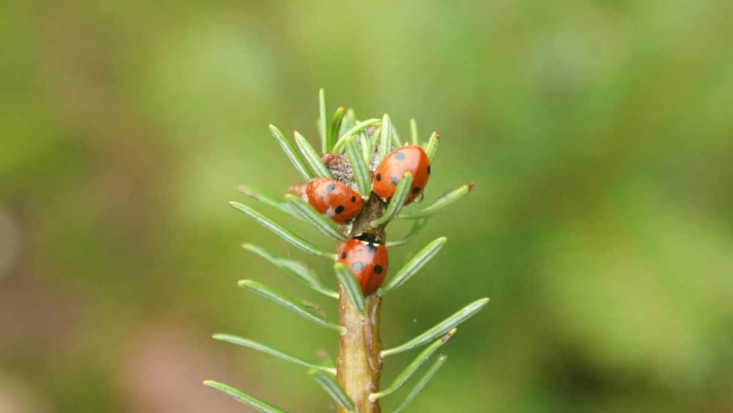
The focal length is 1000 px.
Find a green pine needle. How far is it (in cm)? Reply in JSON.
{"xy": [269, 350], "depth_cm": 11.7}
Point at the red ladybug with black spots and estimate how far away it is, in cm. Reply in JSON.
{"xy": [366, 260], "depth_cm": 11.6}
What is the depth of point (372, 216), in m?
0.124
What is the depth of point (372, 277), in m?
0.117
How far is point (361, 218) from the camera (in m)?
0.124
